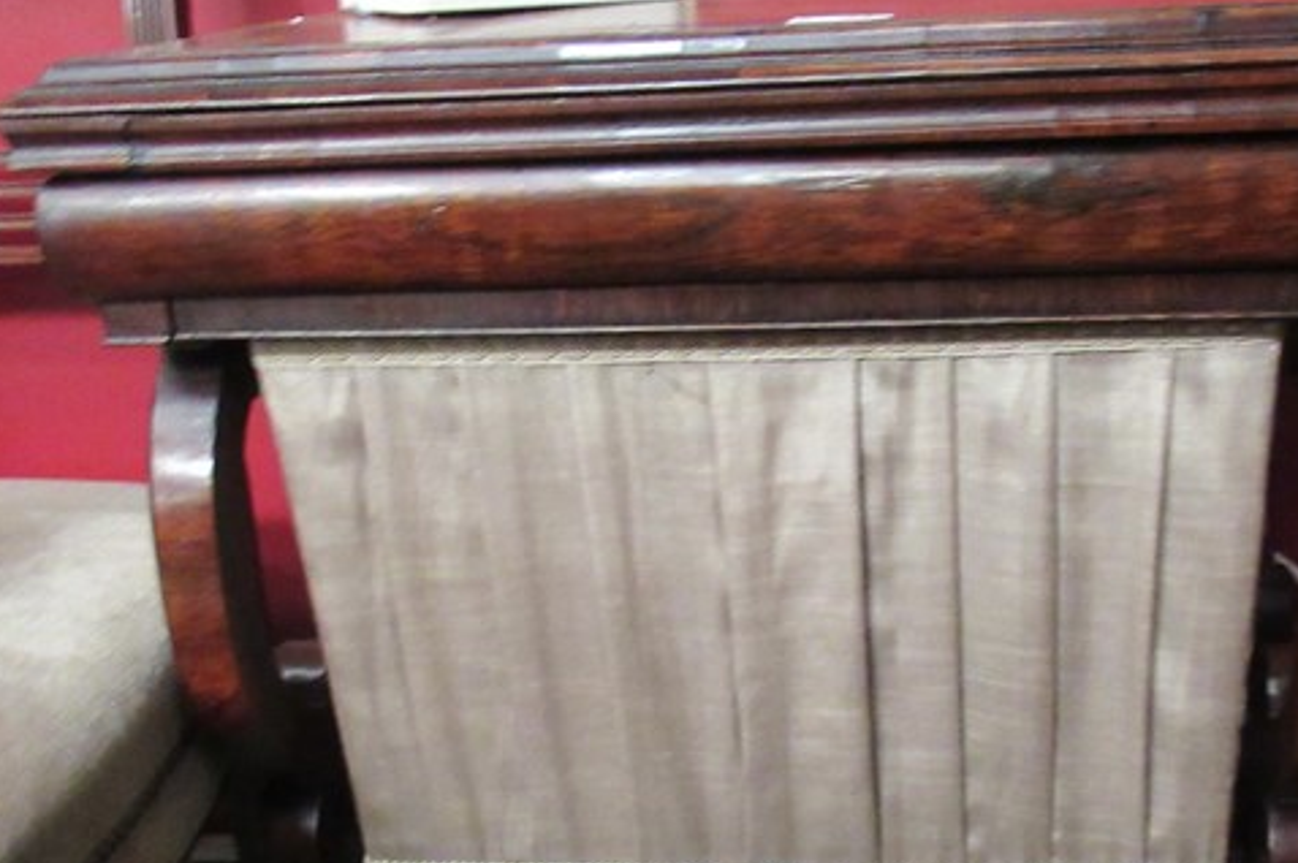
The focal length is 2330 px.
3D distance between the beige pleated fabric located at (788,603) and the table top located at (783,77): 20.1 centimetres.
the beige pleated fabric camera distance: 87.6 centimetres.
